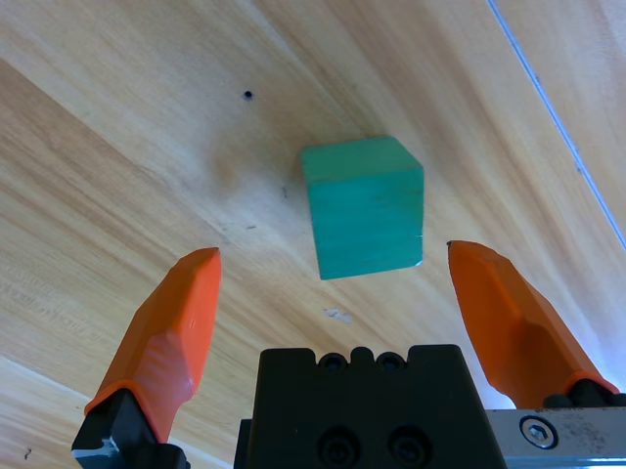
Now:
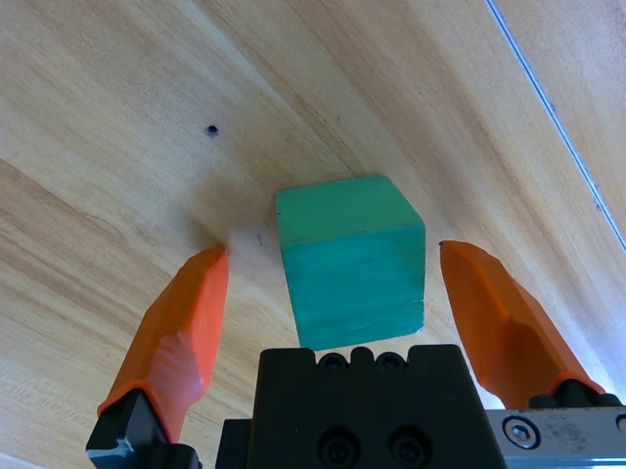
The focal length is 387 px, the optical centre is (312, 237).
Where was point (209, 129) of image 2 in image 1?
[246, 94]
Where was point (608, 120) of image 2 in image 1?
[586, 91]
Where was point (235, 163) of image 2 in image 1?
[266, 124]
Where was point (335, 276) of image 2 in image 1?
[350, 211]
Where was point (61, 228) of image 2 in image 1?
[119, 178]
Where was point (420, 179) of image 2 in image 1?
[422, 141]
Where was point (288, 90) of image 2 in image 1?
[312, 61]
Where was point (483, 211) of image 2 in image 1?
[477, 171]
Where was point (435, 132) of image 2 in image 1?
[436, 99]
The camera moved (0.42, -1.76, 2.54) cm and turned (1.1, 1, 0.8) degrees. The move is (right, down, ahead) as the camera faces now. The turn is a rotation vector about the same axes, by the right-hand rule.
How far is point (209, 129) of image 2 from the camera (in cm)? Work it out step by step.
In image 1: (246, 94)
Lens distortion: small
Without the rotation = (246, 94) rotated by (-1.1, -1, -0.8) degrees = (238, 103)
Disparity in x = 238 - 209 = 29 px
Pixels from centre = 238 - 312 = -74 px
Depth = (focal length × move right - pixels from centre × move ahead) / disparity = (387 × 0.42 - (-74) × 2.54) / 29 = (162.54 - (-187.96)) / 29 = 350.5 / 29 = 12.1 cm
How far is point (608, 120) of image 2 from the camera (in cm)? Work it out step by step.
In image 1: (586, 91)
Lens distortion: small
Without the rotation = (586, 91) rotated by (-1.1, -1, -0.8) degrees = (572, 97)
Disparity in x = 572 - 608 = -36 px
Pixels from centre = 572 - 312 = 260 px
Depth = (focal length × move right - pixels from centre × move ahead) / disparity = (387 × 0.42 - 260 × 2.54) / (-36) = (162.54 - 660.4) / (-36) = -497.86 / (-36) = 13.8 cm
